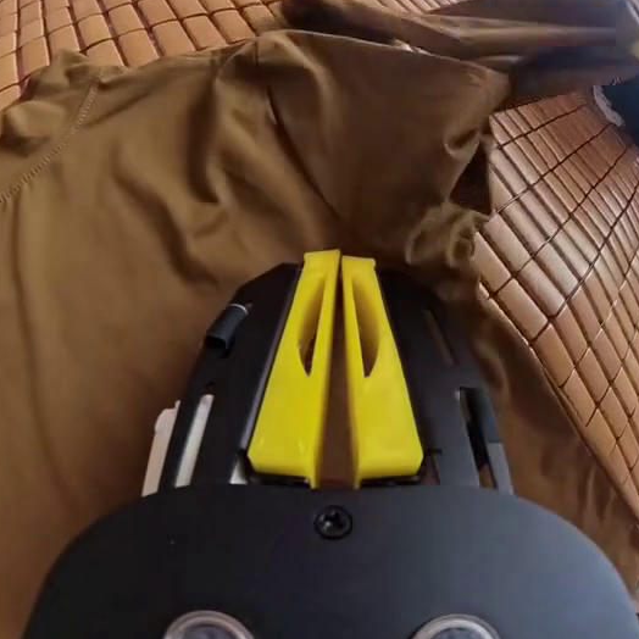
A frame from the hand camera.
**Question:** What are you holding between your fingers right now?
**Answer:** Nothing that I can see

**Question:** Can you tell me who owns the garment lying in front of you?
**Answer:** I can't tell who owns it just from looking at it.

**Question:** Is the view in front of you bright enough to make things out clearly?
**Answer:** Yes, the scene is lit well enough to see things clearly.

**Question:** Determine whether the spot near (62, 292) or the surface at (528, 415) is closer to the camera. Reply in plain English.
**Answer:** The spot near (62, 292) is closer.

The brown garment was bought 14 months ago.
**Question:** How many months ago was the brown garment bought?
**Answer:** It was bought 14 months ago.

